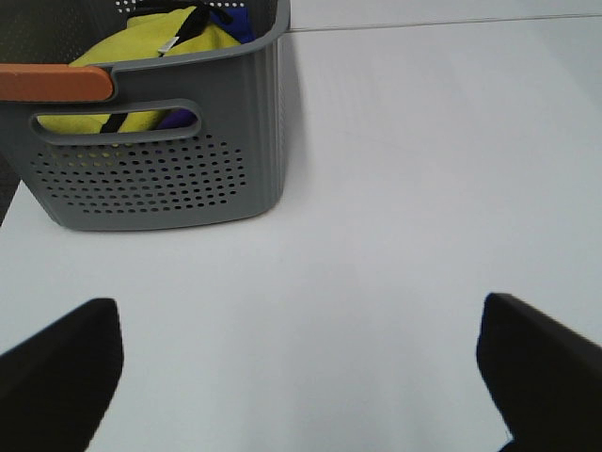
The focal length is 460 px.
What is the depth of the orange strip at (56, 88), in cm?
27.8
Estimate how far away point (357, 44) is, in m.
0.62
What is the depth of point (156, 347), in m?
0.36
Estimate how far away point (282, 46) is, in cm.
62.5
